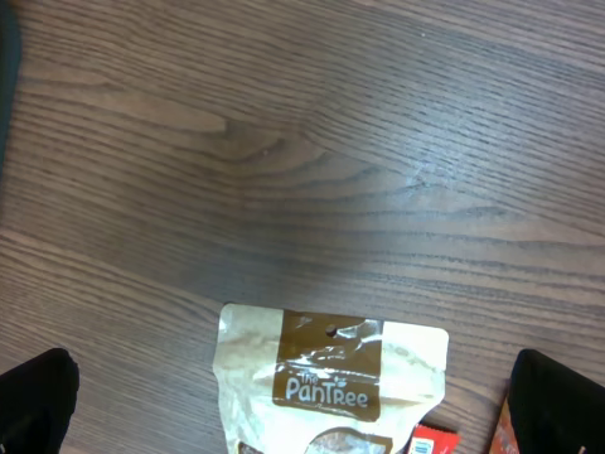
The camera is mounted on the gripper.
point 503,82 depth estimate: 10 in.
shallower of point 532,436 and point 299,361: Point 532,436.
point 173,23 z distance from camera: 10 in.
